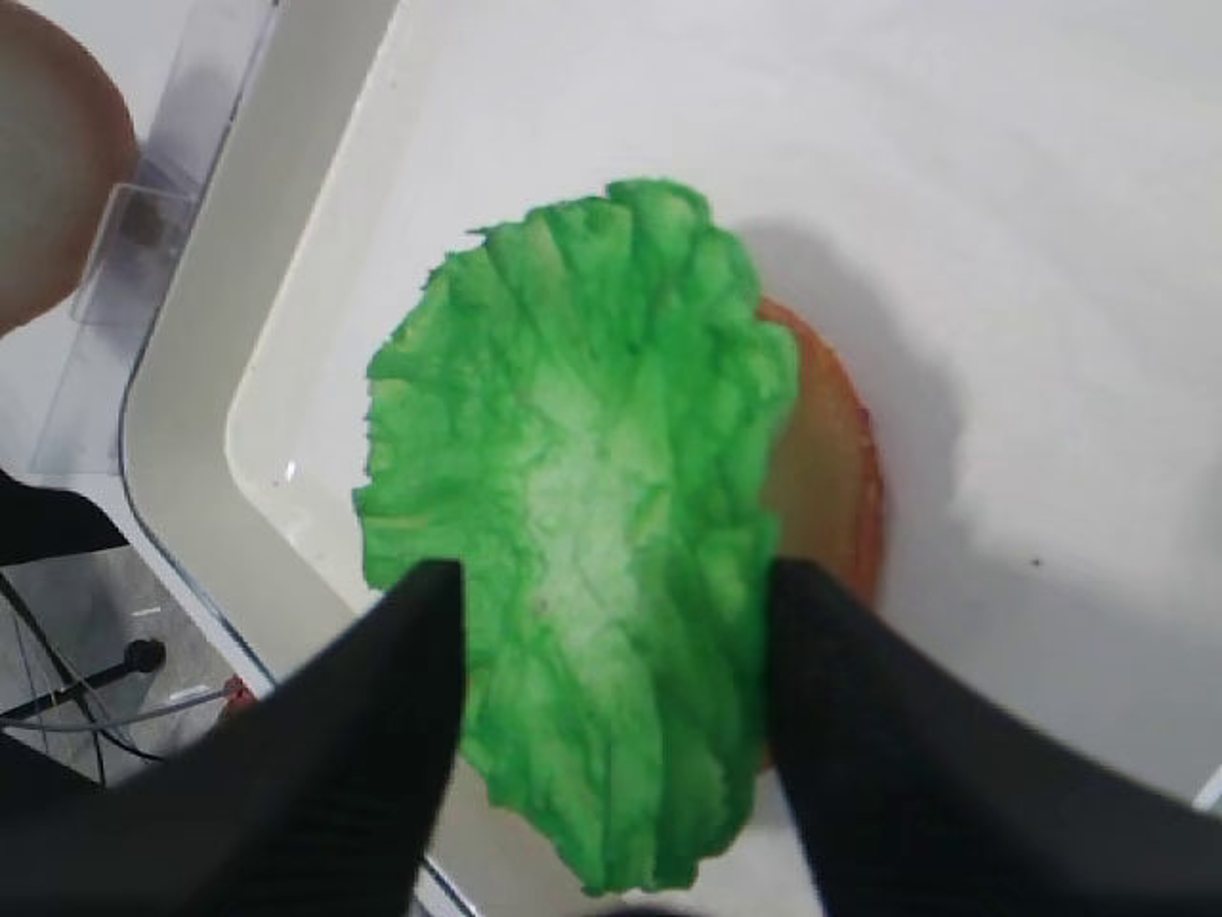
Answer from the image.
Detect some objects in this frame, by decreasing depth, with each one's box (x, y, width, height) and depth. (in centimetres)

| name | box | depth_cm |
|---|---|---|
| clear plastic piece | [31, 0, 246, 476] | 27.1 |
| brown toy bun | [0, 0, 137, 336] | 25.1 |
| white tray | [128, 0, 1094, 915] | 15.8 |
| brown toy bun | [758, 298, 126, 308] | 14.2 |

